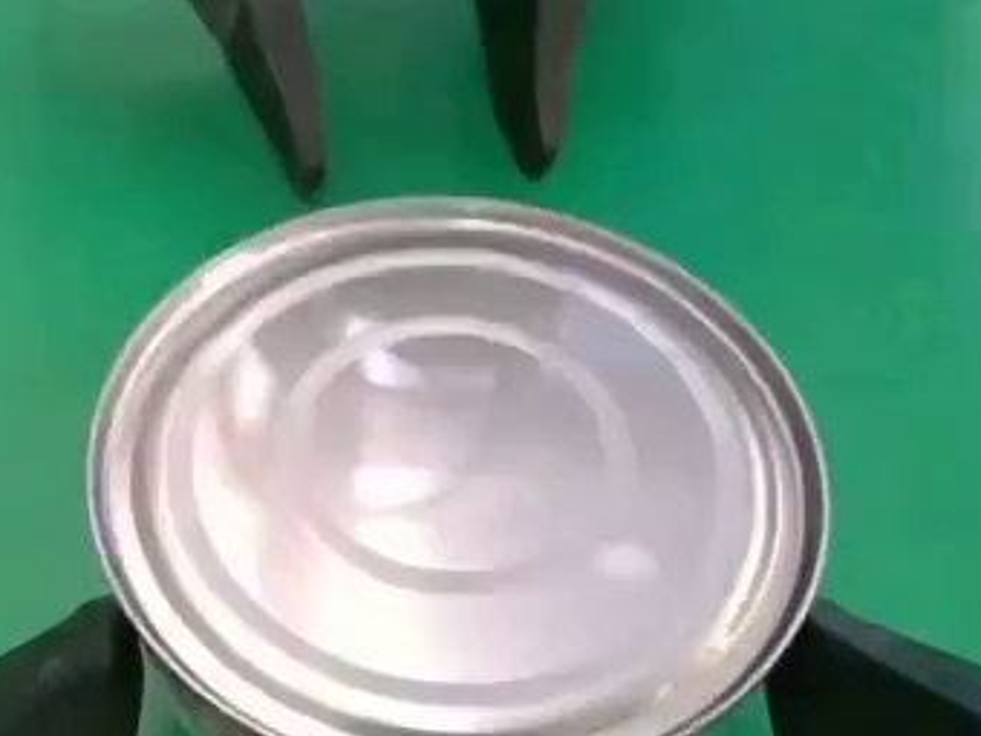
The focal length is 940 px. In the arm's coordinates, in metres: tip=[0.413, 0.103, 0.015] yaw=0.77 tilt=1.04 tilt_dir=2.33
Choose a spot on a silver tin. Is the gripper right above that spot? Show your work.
Silver tin: at (460, 500)
Spot straight below the gripper: (455, 634)
Gap right in the image ≈ -0.001 m
Gap up in the image ≈ 0.004 m
Image right, in the arm's axes = (cos(yaw), sin(yaw)) = (cos(0.77), sin(0.77)) = (0.718, 0.696)
Image up, in the arm's axes = (-sin(yaw), cos(yaw)) = (-0.696, 0.718)
Move = gap right × image right + gap up × image up = -0.001 × (0.718, 0.696) + 0.004 × (-0.696, 0.718) = (-0.004, 0.002) m
New position = tip + move = (0.413, 0.103) + (-0.004, 0.002) = (0.409, 0.105) m
Length of the move = √((-0.004)² + 0.002²) = 0.004 m
Lined up (within 0.02 m)? 0.004 < 0.02, so yes
